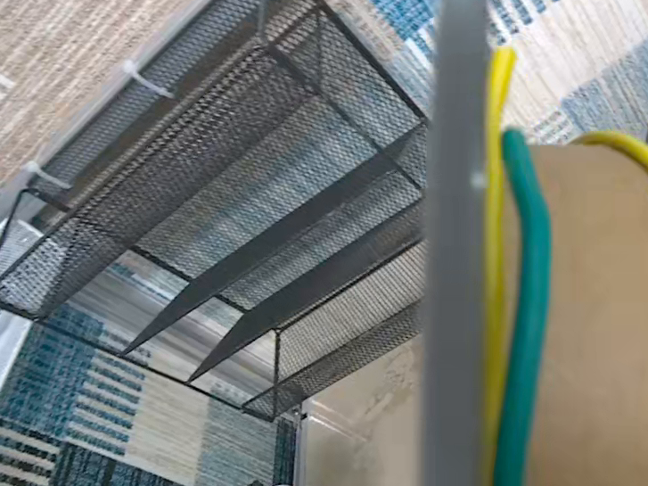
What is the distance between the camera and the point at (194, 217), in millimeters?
679
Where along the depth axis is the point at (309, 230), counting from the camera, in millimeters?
635
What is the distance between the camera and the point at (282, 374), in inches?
29.7
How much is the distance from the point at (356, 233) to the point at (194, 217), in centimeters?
16.7
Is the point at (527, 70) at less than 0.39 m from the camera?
No
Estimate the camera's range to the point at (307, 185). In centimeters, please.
65.2
